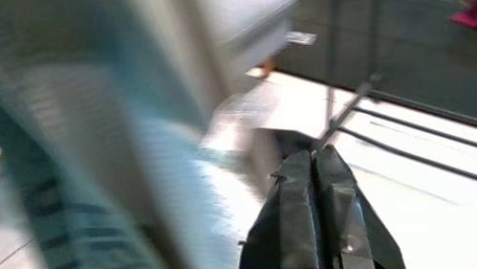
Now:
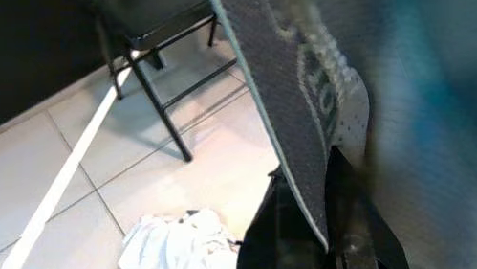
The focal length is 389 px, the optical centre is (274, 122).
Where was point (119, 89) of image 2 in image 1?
out of view
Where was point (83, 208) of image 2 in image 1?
out of view
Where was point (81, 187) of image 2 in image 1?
out of view
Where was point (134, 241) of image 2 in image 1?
out of view
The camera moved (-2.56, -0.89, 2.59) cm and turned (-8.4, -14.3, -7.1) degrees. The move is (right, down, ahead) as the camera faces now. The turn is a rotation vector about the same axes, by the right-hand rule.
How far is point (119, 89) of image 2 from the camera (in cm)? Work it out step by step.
Same point in image 1: out of view, so can't triangulate
Depth by eye ≈ 125.1 cm
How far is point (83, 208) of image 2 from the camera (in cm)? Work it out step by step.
Same point in image 1: out of view, so can't triangulate
Depth by eye ≈ 99.4 cm
